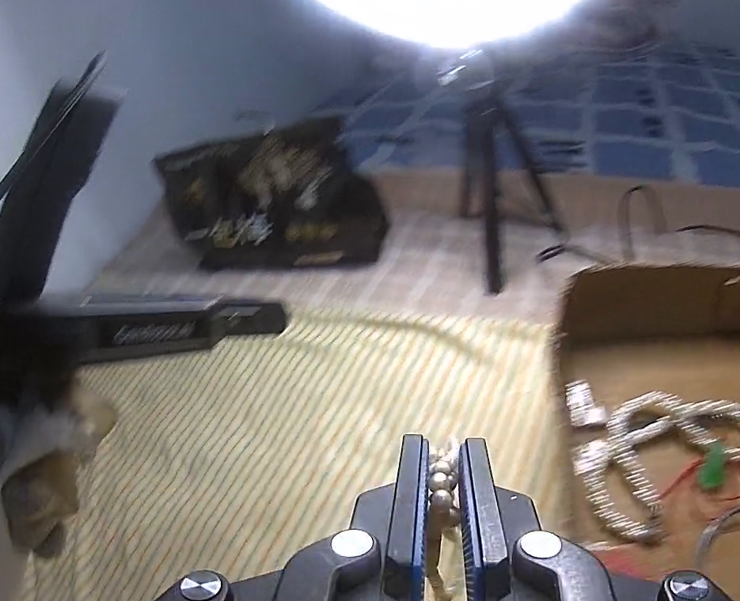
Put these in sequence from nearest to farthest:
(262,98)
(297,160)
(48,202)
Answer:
(48,202)
(297,160)
(262,98)

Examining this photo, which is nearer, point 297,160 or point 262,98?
point 297,160

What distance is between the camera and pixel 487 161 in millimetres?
385

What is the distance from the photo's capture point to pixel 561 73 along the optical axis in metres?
0.900

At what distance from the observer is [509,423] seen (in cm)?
30.4

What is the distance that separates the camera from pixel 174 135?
28.96 inches

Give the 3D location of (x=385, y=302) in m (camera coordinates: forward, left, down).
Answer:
(0.431, -0.013, 0.002)

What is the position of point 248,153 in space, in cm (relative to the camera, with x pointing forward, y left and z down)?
(44.7, 12.0, -14.2)

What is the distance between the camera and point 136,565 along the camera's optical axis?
0.285 m

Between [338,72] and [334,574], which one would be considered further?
[338,72]

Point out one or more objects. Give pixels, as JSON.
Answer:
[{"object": "coiled pearl necklace", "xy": [661, 429]}]

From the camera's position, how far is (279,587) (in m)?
0.065

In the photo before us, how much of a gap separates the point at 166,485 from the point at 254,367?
4.95 inches

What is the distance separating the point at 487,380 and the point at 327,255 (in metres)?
0.222

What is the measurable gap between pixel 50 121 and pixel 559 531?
309 millimetres

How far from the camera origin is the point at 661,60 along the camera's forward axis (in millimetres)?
925

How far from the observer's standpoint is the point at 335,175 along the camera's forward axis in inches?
17.20

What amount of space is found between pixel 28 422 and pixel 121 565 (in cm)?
20.9
